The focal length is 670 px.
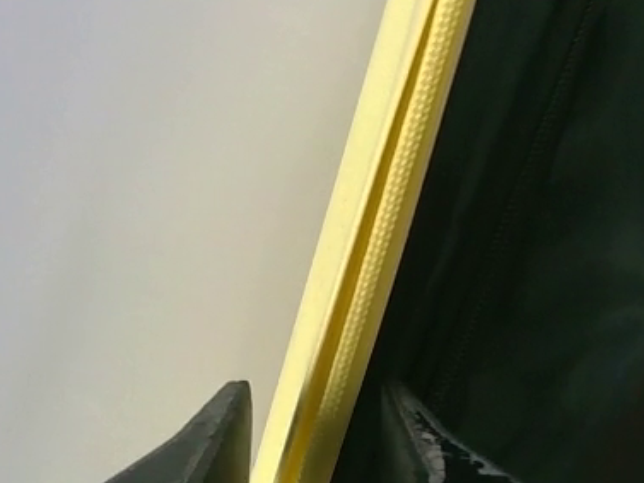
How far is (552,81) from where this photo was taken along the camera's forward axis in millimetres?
152

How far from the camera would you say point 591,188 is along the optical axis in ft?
0.535

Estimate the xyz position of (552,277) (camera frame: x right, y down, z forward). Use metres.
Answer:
(0.057, 0.009, 0.165)

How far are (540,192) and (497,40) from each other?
0.121ft

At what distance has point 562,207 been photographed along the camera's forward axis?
163 mm

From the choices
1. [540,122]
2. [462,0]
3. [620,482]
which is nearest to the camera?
[462,0]

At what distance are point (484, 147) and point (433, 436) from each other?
0.238 feet

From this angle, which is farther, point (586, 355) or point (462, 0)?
point (586, 355)

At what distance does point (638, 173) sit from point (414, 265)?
0.063 m

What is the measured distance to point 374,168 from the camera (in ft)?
0.397

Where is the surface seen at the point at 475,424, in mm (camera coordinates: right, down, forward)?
(39, 46, 165)

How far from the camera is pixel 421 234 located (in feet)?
0.488

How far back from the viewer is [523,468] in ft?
0.560

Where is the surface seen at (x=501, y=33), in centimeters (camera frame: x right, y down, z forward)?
(3.8, -4.4, 14.6)

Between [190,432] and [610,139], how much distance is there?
0.394 feet

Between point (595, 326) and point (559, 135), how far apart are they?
50mm

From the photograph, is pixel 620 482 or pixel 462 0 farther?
pixel 620 482

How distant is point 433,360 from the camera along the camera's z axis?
15.7 cm

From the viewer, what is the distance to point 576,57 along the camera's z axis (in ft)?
0.503

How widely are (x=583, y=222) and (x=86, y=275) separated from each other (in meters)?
0.137

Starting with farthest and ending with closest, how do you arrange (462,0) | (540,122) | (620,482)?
(620,482), (540,122), (462,0)

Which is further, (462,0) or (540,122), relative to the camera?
(540,122)

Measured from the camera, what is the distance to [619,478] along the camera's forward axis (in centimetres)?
17.7
